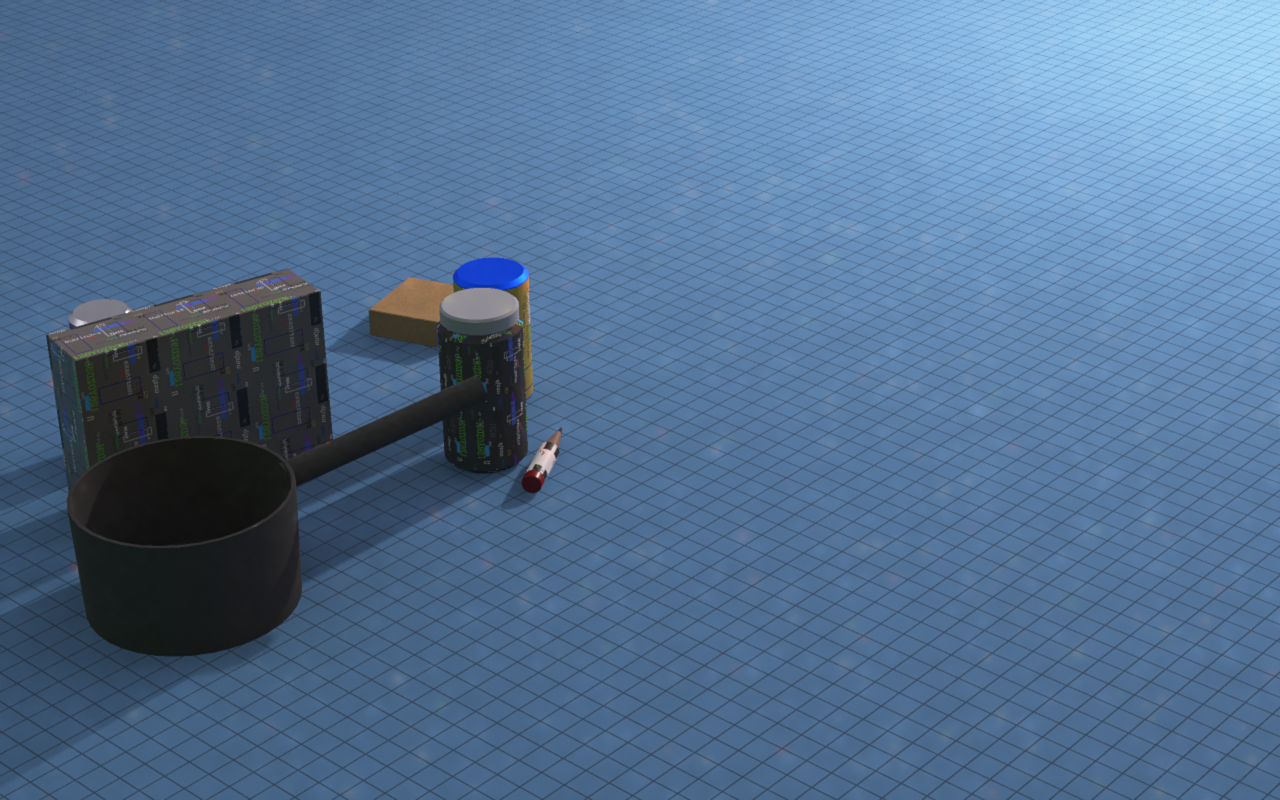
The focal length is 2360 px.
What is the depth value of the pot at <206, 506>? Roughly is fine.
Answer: 1.9 m
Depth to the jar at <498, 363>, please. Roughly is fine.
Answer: 1.9 m
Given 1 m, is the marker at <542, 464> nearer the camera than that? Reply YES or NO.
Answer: NO
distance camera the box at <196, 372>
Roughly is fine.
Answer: 1.9 m
